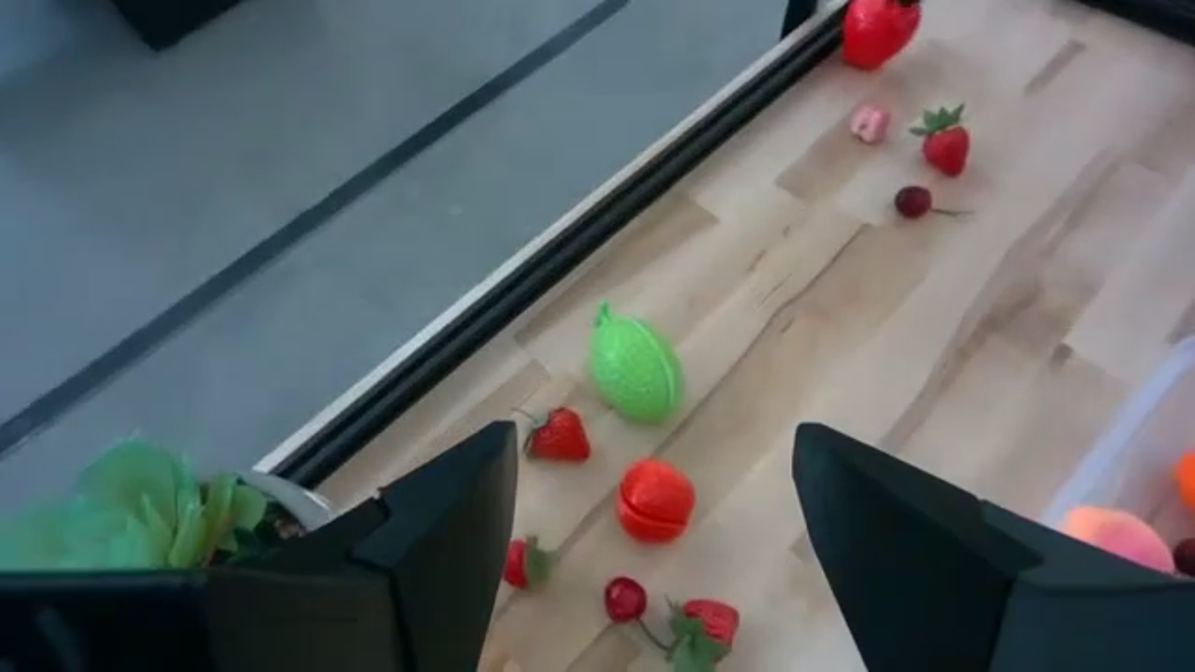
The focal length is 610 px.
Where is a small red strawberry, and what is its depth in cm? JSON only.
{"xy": [557, 441], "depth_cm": 35.3}
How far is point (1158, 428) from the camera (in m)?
0.352
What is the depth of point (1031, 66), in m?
0.496
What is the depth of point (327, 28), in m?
1.994
